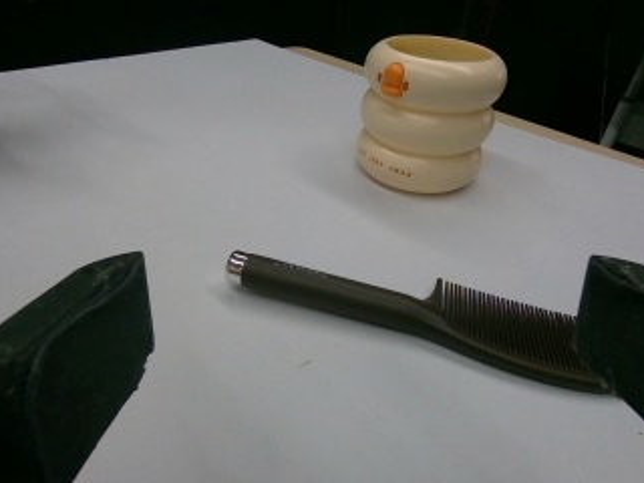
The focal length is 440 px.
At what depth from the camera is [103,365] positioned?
0.223 ft

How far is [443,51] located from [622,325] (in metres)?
0.311

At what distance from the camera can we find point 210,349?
21.1 cm

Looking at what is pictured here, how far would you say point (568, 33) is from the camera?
153.6cm

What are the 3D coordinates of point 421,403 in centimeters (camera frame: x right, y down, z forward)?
(4.4, 7.2, 19.4)

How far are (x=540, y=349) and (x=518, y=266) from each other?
78 millimetres

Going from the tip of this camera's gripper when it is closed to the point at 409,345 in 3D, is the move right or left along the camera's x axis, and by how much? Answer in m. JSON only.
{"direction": "right", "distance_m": 0.034}

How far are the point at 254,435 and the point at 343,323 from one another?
74 millimetres

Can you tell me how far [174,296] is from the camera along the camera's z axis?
237 mm

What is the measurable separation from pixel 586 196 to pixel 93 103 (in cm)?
47.3

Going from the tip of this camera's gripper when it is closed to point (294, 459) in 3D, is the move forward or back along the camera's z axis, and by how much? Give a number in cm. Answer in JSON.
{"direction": "forward", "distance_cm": 5.8}

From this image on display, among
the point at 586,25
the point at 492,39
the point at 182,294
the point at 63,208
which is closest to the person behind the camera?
the point at 182,294

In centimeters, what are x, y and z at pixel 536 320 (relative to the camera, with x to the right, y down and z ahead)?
(11.3, 4.2, 22.8)

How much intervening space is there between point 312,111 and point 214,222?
0.226 m

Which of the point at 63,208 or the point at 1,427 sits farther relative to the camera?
the point at 63,208

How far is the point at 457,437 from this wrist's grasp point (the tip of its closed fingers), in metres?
0.113

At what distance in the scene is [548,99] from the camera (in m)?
1.654

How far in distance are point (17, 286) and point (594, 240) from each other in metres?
0.363

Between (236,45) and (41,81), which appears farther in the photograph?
(236,45)

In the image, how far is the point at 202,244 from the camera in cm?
27.4

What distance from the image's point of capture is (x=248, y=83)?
1.733ft

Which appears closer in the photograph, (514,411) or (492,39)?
(514,411)

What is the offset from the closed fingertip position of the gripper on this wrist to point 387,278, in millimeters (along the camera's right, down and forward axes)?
(29, 16, 147)

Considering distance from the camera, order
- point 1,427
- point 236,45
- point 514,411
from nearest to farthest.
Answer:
point 1,427, point 514,411, point 236,45

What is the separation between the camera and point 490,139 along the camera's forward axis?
17.26 inches

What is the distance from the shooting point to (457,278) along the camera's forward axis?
0.263m

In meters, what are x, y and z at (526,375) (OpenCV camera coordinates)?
(0.096, 0.063, 0.205)
